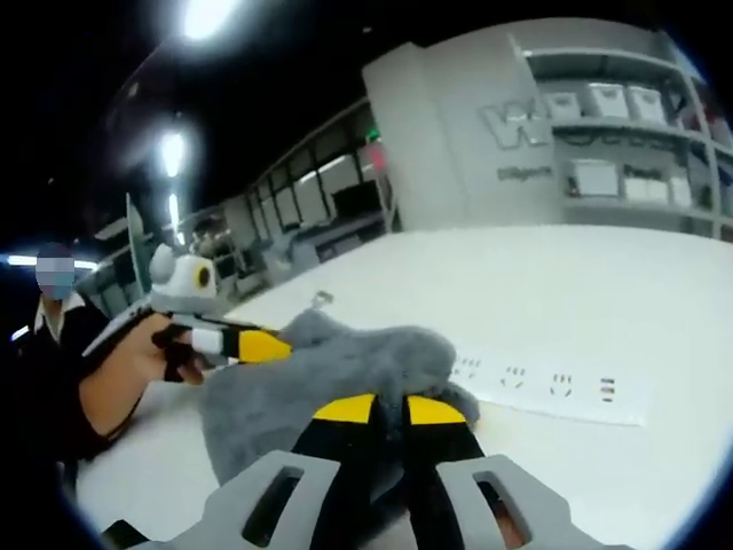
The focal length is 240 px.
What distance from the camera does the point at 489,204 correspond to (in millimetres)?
2129

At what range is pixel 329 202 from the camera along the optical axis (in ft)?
13.203

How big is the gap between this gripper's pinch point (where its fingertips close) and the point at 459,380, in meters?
0.085

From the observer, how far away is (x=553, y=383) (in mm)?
145

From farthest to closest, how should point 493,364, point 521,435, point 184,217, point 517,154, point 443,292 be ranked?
point 184,217, point 517,154, point 443,292, point 493,364, point 521,435

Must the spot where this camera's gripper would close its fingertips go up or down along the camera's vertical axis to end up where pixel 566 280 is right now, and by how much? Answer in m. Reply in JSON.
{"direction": "up", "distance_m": 0.065}

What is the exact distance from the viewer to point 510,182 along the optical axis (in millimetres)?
1914

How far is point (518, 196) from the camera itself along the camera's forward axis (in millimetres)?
1922

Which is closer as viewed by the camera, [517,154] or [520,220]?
[517,154]

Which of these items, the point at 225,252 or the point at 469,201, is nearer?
the point at 469,201

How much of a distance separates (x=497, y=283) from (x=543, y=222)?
2.137 m

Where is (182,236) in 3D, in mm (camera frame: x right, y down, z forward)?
(-4120, -1039, 3718)

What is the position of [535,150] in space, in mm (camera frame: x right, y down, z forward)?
(1399, -1233, 1619)

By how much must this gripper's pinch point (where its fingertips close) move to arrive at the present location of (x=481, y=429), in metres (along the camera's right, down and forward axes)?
(0.057, 0.042, 0.008)

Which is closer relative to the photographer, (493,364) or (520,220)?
(493,364)

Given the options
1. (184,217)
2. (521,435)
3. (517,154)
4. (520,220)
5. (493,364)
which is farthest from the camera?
(184,217)

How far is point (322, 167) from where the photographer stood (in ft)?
12.368

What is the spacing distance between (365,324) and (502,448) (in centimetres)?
23.7

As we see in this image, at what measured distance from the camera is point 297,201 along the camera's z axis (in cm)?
448.6

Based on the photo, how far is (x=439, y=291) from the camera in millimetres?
364

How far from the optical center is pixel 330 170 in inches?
145.77

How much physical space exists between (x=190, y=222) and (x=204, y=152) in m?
1.771

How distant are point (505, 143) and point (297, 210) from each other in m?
4.052

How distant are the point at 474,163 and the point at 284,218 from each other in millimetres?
4233

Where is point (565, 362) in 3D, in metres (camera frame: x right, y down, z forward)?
(0.159, 0.066, 0.158)

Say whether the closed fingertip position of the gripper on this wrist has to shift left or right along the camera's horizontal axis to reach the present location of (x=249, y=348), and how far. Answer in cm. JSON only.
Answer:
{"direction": "left", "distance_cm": 12.9}

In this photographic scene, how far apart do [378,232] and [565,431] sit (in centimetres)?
259.8
